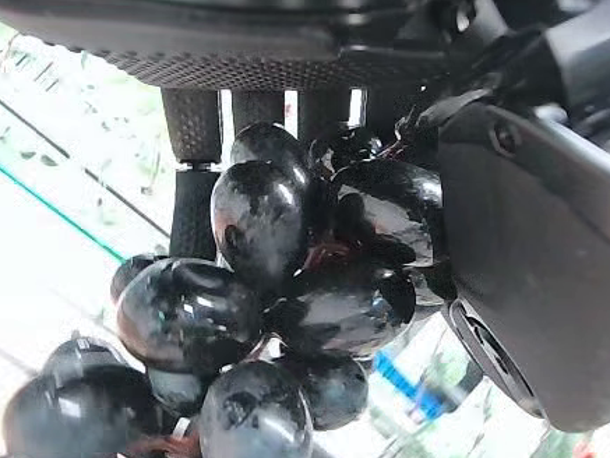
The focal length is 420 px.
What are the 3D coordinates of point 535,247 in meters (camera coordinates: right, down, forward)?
(0.035, 0.003, 0.067)

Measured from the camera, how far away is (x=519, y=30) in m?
0.062

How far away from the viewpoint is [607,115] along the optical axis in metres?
0.065

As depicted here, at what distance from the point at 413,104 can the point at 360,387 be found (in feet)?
0.204

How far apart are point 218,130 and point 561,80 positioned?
77 millimetres

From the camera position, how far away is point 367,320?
0.090m

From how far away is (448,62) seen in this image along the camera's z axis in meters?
0.068

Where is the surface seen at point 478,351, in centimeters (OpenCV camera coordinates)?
(4.1, 2.9, 10.5)

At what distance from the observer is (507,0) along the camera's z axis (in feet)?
0.206

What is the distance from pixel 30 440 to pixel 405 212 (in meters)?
0.091

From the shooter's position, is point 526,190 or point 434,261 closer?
point 526,190

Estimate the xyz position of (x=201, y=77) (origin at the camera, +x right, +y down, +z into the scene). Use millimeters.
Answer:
(-20, -30, 82)

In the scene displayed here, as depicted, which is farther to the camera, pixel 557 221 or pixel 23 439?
pixel 23 439

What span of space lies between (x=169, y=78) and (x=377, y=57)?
4.1 cm

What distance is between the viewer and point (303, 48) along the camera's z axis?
0.200ft

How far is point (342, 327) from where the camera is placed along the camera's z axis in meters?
0.090

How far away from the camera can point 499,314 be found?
9.4 centimetres

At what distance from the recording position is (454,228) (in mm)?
86

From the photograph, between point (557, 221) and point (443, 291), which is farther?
point (443, 291)

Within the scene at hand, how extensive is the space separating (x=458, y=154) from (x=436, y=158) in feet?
0.037
